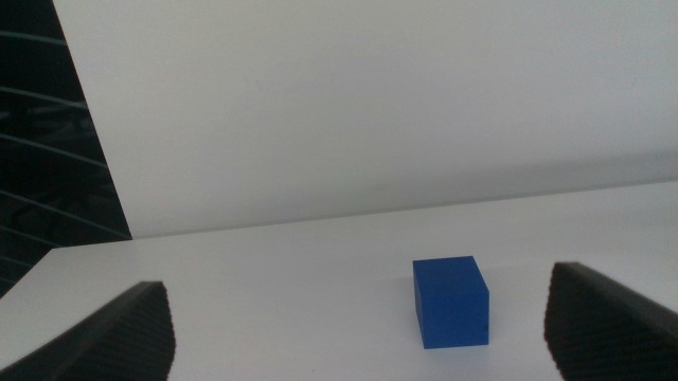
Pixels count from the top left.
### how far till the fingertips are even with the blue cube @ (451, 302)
7.7 in

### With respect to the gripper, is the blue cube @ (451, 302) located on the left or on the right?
right

